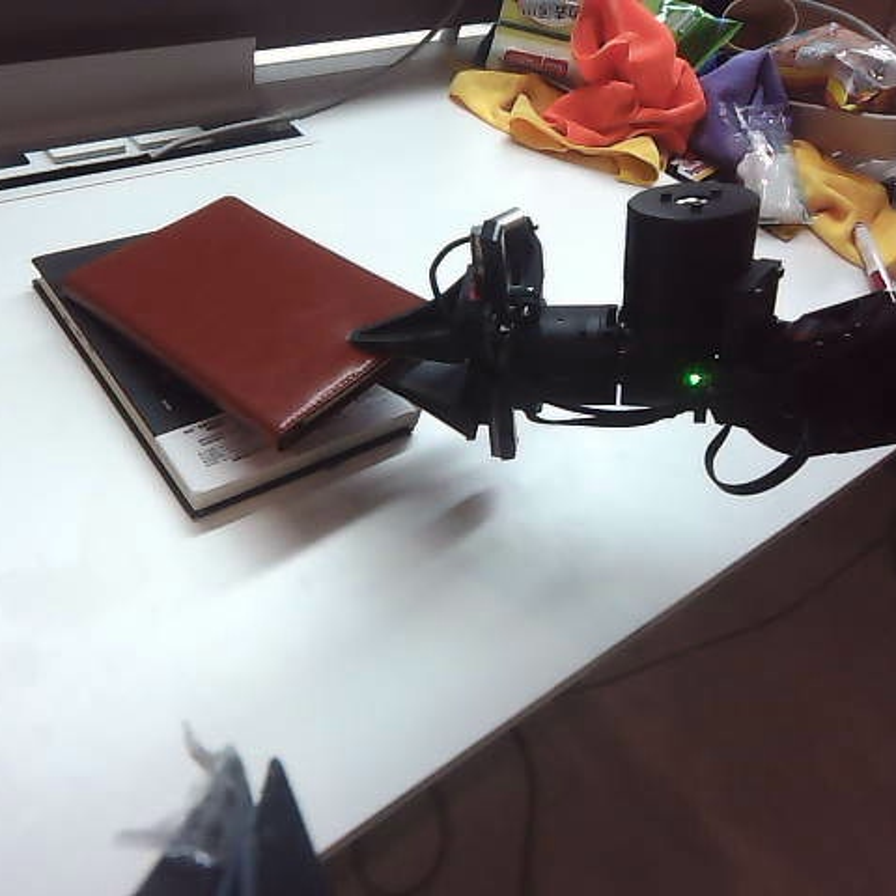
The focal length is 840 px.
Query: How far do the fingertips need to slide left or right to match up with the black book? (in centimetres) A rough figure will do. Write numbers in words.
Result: seven centimetres to the left
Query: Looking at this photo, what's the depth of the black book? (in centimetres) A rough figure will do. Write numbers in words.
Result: fifty-two centimetres
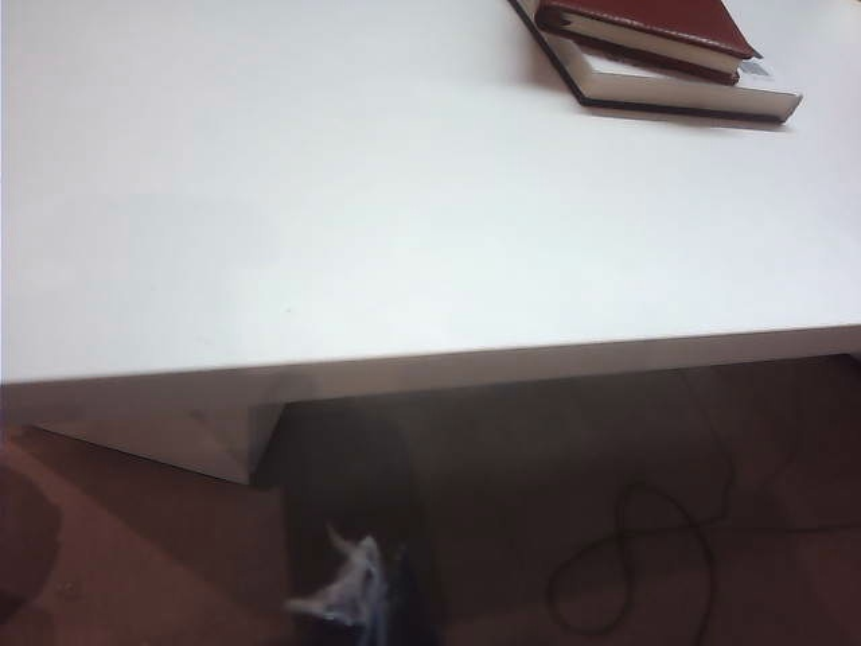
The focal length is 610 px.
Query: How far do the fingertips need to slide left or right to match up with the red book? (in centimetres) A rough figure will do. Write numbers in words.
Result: seventeen centimetres to the right
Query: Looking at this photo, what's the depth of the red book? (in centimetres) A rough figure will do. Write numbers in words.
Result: forty centimetres
